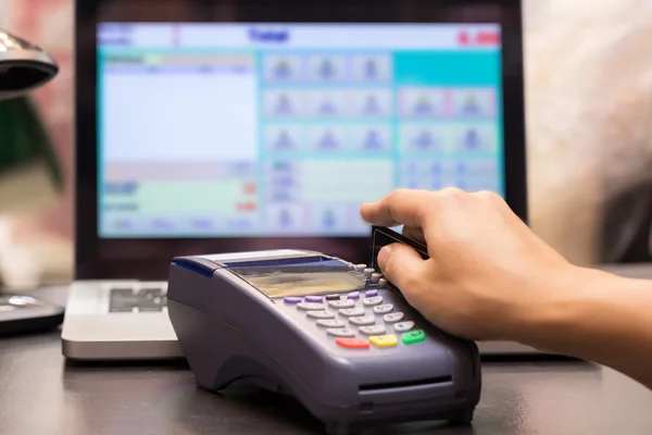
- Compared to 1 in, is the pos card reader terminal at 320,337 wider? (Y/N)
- Y
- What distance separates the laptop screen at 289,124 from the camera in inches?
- 31.6 in
